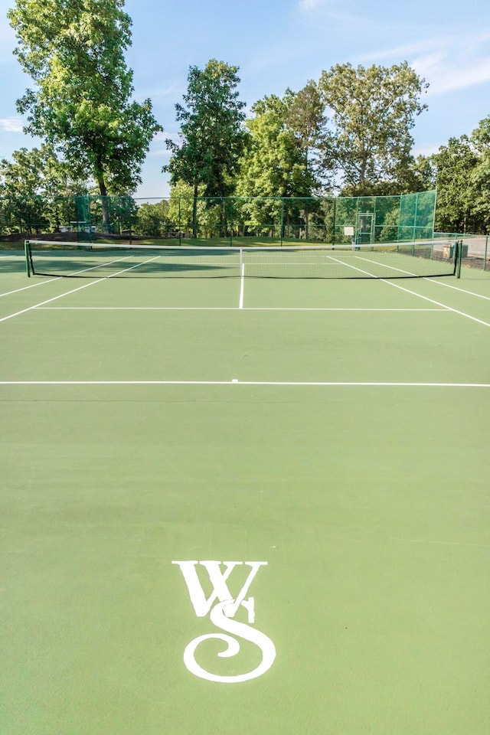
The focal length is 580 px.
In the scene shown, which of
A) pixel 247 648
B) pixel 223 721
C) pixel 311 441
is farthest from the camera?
pixel 311 441

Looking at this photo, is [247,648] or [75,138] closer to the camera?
[247,648]

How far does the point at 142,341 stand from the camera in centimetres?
1024

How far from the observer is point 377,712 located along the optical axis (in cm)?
250

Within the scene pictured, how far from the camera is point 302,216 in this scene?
57562mm

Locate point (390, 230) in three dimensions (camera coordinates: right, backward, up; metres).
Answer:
(10.14, -40.25, 9.60)

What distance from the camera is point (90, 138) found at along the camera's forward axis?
4197 cm

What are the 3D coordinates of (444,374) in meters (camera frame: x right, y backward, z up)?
(2.82, -8.16, -0.09)

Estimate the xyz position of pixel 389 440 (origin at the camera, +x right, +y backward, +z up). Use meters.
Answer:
(1.42, -5.69, -0.72)

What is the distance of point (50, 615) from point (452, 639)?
2108mm

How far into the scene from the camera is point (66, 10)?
42.2 metres

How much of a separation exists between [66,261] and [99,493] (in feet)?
87.9

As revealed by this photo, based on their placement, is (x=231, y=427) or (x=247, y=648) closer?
(x=247, y=648)

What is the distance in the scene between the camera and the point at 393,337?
35.2ft

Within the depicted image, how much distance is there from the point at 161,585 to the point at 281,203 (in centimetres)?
4236

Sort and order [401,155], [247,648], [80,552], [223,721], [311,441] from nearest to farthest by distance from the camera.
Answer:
[223,721] < [247,648] < [80,552] < [311,441] < [401,155]

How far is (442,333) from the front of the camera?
11109 mm

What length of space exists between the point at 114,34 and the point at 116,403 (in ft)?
149

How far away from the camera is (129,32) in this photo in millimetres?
45219

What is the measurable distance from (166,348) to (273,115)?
175 ft

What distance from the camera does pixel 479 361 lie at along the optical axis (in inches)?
349

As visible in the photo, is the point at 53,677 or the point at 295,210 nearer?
the point at 53,677

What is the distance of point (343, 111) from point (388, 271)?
35.4m
